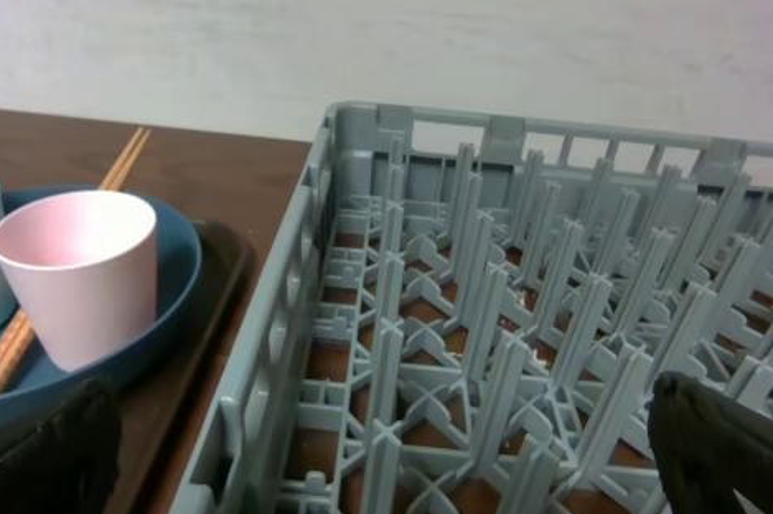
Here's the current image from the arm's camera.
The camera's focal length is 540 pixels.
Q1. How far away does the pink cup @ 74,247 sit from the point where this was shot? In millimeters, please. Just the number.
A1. 305

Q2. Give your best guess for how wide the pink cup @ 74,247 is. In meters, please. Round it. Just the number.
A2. 0.07

